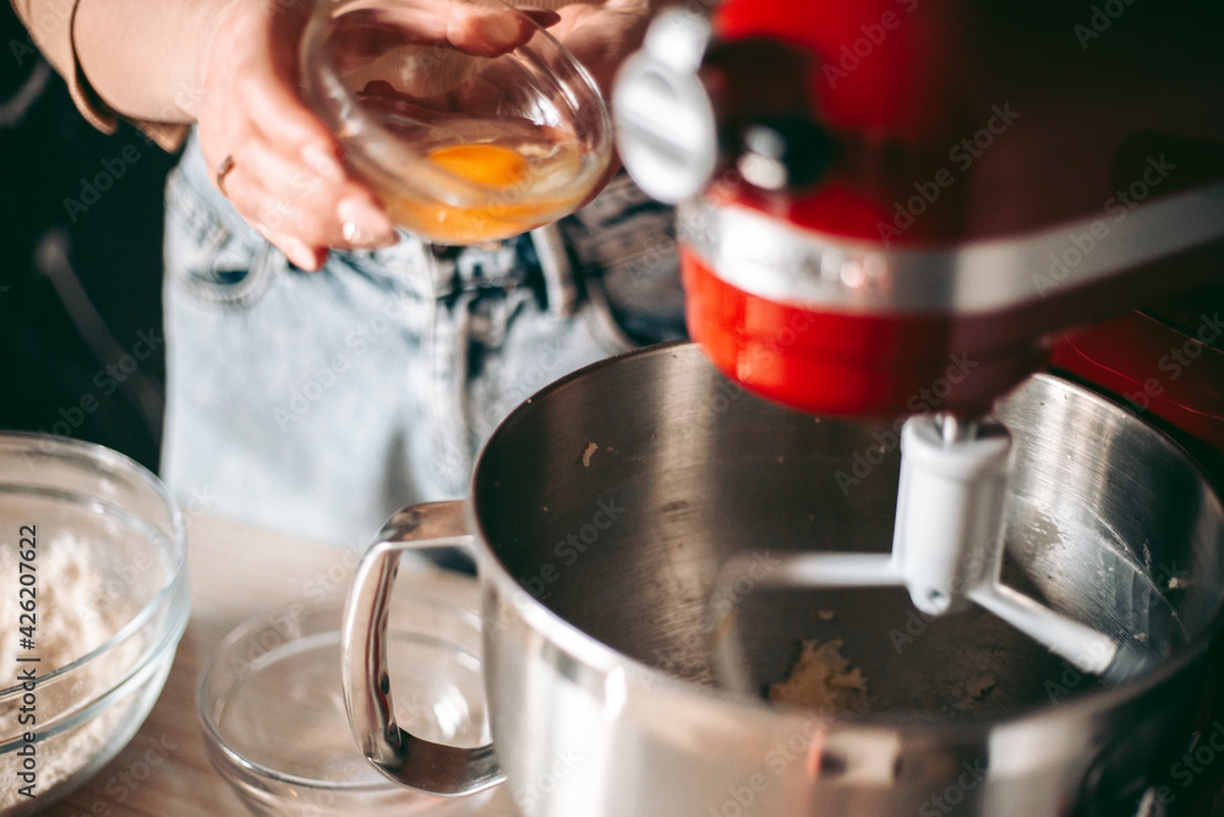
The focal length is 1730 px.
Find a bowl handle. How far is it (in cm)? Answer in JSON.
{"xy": [375, 671], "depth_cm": 65.4}
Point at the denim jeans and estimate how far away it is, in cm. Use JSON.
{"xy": [382, 352], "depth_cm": 102.2}
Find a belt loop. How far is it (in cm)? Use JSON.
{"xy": [556, 271], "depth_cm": 94.4}
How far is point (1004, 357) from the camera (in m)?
0.54
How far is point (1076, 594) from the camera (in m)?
0.71
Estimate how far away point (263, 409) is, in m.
1.10
